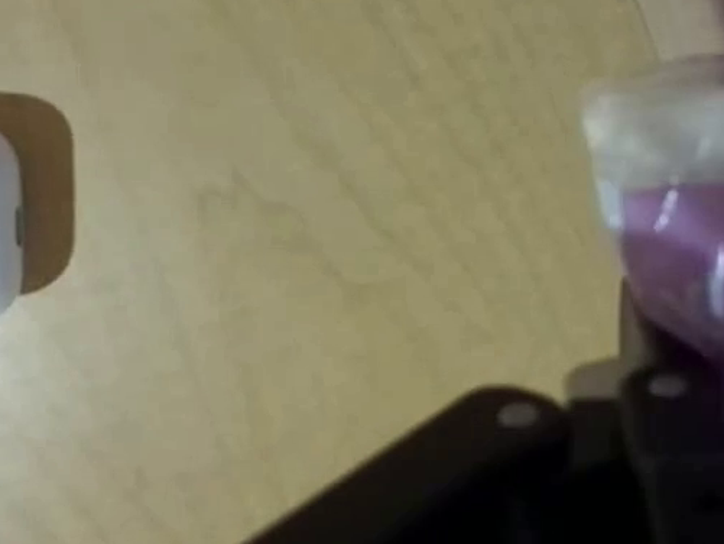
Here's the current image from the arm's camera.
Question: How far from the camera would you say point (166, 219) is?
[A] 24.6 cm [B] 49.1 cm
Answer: [A] 24.6 cm

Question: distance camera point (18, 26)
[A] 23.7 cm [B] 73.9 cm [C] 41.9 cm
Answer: [A] 23.7 cm

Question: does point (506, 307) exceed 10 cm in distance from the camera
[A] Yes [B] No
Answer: [A] Yes

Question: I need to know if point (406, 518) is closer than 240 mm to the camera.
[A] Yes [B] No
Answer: [A] Yes

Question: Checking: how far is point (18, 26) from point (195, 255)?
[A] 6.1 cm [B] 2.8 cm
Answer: [A] 6.1 cm

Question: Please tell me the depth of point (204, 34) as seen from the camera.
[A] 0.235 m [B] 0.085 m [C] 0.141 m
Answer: [A] 0.235 m

